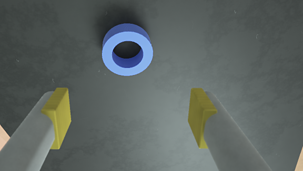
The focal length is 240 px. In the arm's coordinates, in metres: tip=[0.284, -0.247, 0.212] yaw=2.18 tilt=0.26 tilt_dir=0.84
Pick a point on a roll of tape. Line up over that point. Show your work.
Roll of tape: at (129, 63)
Going straight down, the gripper lands at: (121, 18)
Offset right in the picture ≈ 0.007 m
Offset up in the picture ≈ -0.048 m
Picture right, in the arm's axes = (cos(yaw), sin(yaw)) = (cos(2.18), sin(2.18)) = (-0.572, 0.820)
Picture up, in the arm's axes = (-sin(yaw), cos(yaw)) = (-0.820, -0.572)
Move = offset right × picture right + offset up × picture up = 0.007 × (-0.572, 0.820) + (-0.048) × (-0.820, -0.572) = (0.035, 0.033) m
Target = tip + move = (0.284, -0.247) + (0.035, 0.033) = (0.319, -0.214) m
Distance to move = √(0.035² + 0.033²) = 0.048 m
Lined up already (within 0.02 m)? 0.048 ≥ 0.02, so no
